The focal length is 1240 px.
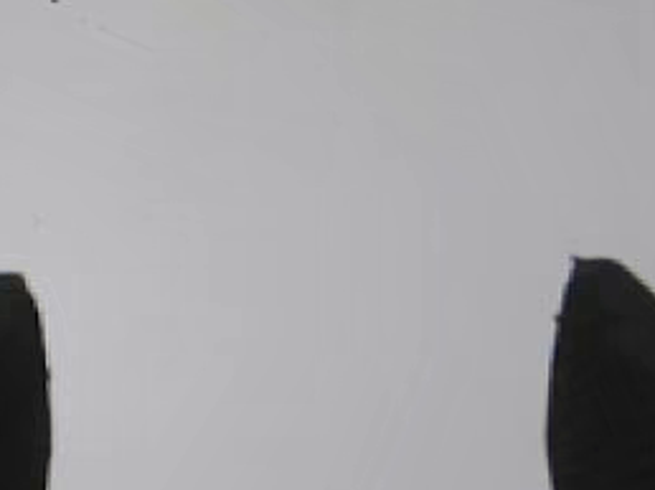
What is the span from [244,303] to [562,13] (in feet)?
0.526

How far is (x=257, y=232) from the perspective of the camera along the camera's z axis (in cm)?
38.2

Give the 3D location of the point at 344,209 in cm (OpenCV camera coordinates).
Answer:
(0.5, -1.1, 38.8)

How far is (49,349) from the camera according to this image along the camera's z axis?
0.359 m

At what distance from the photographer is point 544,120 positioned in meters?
0.410

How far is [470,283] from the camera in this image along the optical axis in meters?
0.377

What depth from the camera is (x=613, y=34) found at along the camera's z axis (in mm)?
432

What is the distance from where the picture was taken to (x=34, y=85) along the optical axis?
40.5cm

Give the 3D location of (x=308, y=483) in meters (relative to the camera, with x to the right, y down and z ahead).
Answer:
(-0.005, 0.063, 0.343)

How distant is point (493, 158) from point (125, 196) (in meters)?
0.118

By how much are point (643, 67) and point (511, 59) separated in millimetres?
45

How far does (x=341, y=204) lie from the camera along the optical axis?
1.275 ft

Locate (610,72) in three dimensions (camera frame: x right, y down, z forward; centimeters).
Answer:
(9.7, -5.9, 42.2)

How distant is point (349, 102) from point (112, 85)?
0.078 meters

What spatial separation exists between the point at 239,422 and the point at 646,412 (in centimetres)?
26.0

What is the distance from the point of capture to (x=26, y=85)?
40.5 centimetres

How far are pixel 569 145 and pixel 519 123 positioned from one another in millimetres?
18

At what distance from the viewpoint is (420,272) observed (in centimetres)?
37.8
